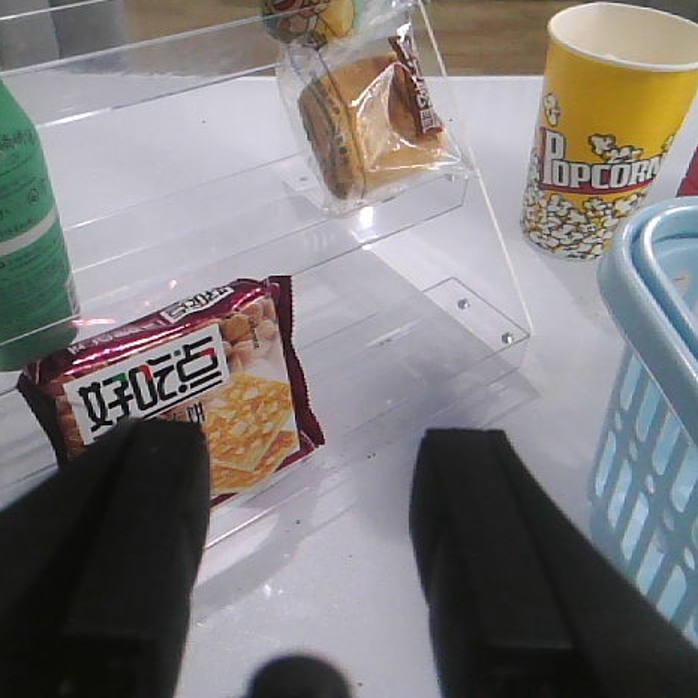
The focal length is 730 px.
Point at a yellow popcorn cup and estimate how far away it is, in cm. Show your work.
Position in the image: (626, 65)
Edge pixels: (542, 96), (662, 158)
Size in the image = sqrt((662 - 542)^2 + (158 - 96)^2) = 135 px
True size: about 10.0 cm
Depth = focal length * true size / size in the image = 730 * 10.0 / 135 = 54.1 cm
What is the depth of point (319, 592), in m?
0.397
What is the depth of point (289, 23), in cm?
45.5
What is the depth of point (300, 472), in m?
0.454
